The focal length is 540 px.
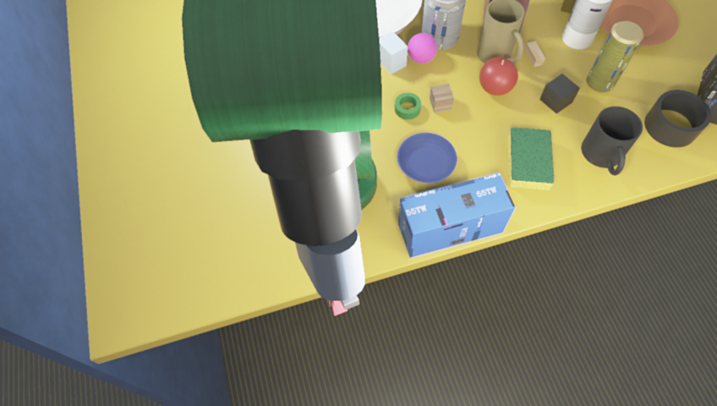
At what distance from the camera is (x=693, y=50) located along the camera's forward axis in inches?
42.17

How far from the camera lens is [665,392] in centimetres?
166.8

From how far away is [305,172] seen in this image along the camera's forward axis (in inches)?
14.22

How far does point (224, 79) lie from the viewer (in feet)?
1.013

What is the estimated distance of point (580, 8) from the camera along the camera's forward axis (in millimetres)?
1009

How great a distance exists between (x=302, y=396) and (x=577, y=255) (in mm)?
1045

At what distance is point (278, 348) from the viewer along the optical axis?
176.5 cm

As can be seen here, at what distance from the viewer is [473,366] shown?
1720 mm

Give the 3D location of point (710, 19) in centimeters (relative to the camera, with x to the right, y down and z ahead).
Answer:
(71.9, -37.4, 110.8)

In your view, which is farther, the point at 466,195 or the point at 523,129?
the point at 523,129

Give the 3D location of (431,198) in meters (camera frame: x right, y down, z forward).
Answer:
(0.112, -0.007, 0.827)

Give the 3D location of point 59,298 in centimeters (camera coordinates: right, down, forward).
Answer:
(-42.9, 13.6, 77.8)

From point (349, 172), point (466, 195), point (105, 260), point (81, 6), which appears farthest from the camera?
point (81, 6)

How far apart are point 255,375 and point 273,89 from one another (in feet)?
5.141

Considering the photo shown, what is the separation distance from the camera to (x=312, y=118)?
32.9 centimetres

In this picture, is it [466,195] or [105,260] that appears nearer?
[466,195]

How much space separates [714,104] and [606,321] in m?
1.013

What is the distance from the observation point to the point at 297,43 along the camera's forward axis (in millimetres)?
304

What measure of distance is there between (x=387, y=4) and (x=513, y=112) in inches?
14.41

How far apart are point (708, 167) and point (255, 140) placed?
89.6cm

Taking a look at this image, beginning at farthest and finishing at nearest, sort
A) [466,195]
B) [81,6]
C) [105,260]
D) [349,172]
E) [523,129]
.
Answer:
1. [81,6]
2. [523,129]
3. [105,260]
4. [466,195]
5. [349,172]

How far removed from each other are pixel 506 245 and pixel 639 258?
0.455 meters

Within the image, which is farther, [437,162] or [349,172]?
[437,162]
